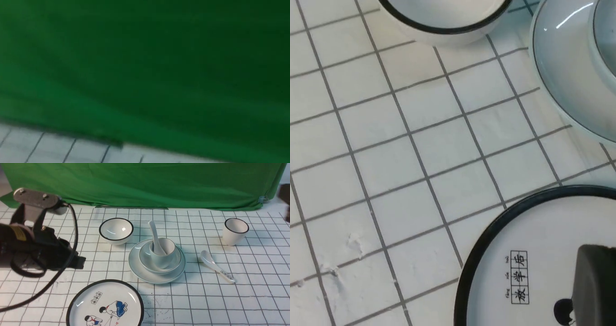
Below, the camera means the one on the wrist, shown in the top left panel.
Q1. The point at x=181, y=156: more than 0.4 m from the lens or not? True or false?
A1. true

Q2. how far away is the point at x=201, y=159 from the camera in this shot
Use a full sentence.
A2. From the look of it, the point at x=201, y=159 is 0.648 m from the camera.

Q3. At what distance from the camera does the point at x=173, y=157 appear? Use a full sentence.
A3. Looking through the camera, the point at x=173, y=157 is about 0.650 m away.

